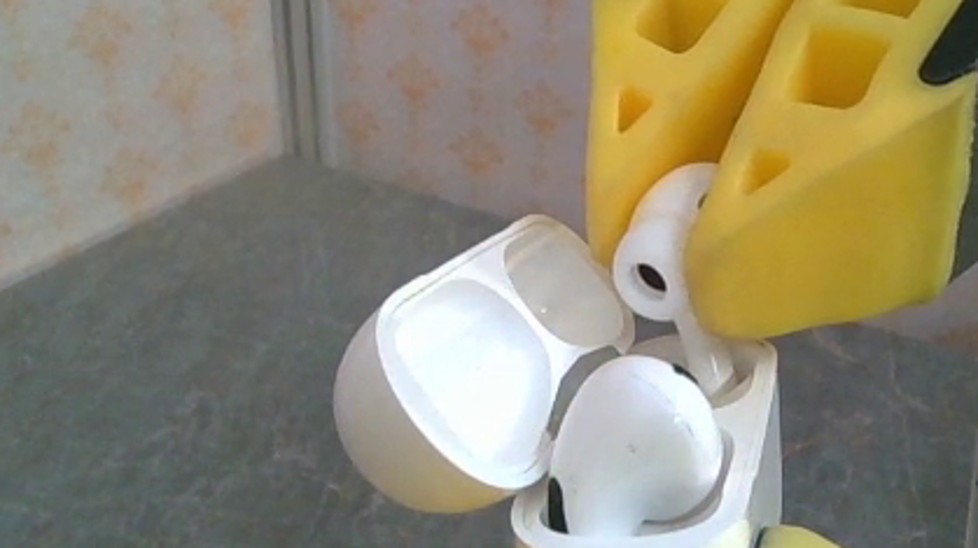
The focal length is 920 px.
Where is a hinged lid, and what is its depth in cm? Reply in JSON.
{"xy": [444, 385], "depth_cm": 7.9}
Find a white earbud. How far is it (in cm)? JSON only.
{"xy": [638, 451], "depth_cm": 7.8}
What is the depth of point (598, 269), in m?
0.12
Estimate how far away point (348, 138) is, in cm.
96.3
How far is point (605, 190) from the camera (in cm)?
11.2
